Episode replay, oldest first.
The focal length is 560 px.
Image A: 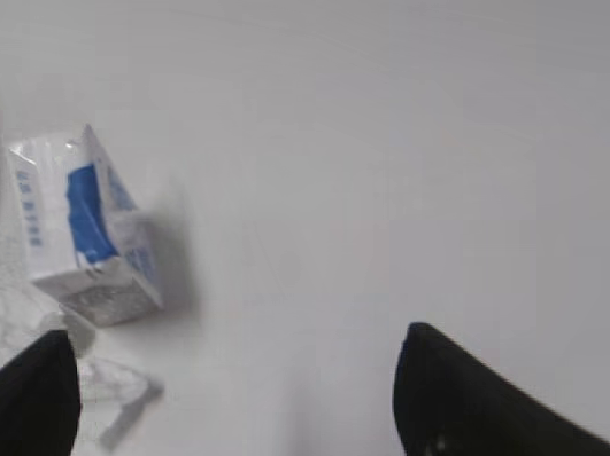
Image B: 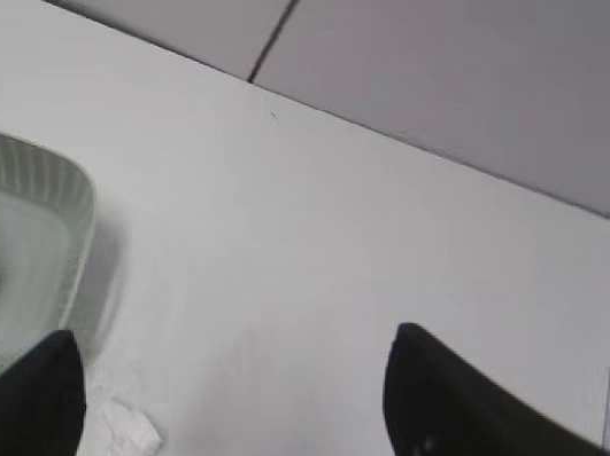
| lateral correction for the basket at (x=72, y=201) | left 114 mm |
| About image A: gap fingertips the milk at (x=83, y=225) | 124 mm |
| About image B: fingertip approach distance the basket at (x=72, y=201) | 283 mm |
